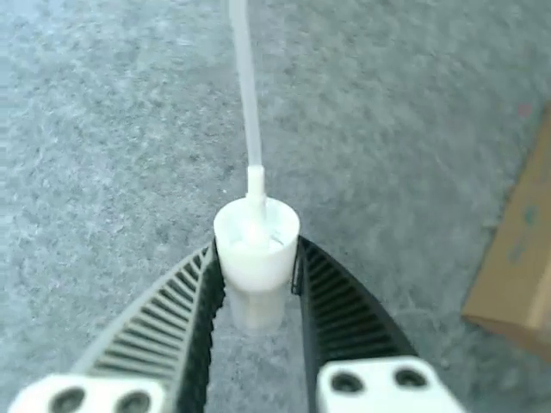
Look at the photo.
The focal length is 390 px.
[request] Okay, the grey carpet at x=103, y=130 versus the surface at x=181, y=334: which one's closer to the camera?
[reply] The surface at x=181, y=334, by the look of it.
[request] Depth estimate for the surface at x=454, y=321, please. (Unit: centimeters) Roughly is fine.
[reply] 21 centimeters or so.
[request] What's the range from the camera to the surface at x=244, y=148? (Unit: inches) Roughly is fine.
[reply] The camera is 8 inches from the surface at x=244, y=148.
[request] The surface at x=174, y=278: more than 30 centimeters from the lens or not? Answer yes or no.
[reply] No.
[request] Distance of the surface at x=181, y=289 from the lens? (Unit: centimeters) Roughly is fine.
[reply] Estimated at 11 centimeters.
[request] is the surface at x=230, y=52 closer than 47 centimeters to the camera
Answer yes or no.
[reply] Yes.
